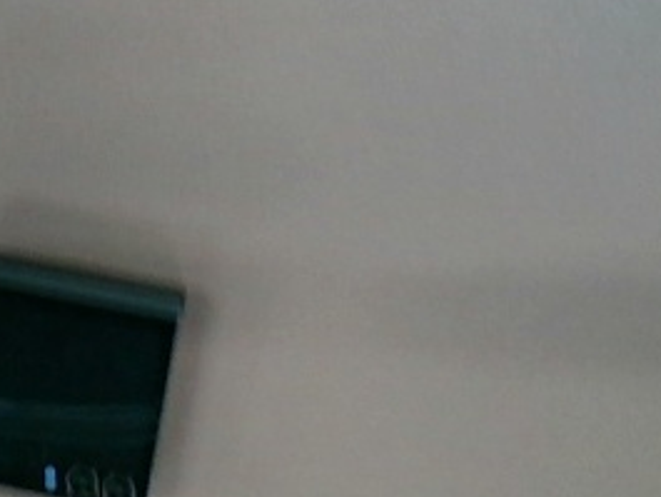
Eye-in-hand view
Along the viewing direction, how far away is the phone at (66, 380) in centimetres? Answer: 31.4
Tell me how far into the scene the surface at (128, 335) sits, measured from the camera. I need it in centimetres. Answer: 30.9
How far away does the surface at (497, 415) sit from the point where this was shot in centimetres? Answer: 34.2
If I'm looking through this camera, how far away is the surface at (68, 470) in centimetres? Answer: 32.5
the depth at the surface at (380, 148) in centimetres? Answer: 31.2
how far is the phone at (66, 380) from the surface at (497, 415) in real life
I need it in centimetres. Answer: 14.5
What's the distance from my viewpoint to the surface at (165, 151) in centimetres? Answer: 30.9
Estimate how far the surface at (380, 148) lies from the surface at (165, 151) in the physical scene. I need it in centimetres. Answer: 6.8
